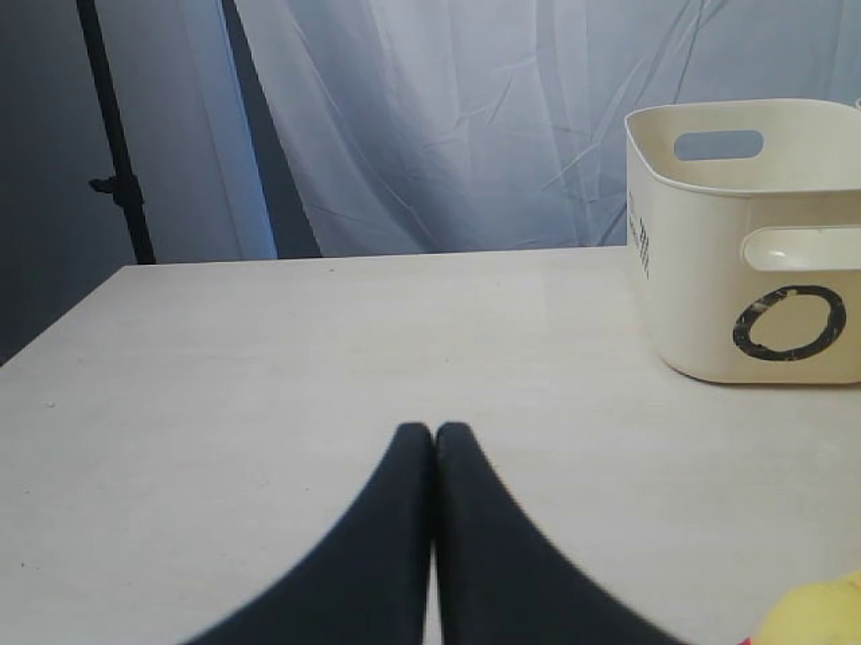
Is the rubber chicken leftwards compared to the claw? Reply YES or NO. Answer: NO.
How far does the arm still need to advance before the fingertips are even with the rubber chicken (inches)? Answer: 3 inches.
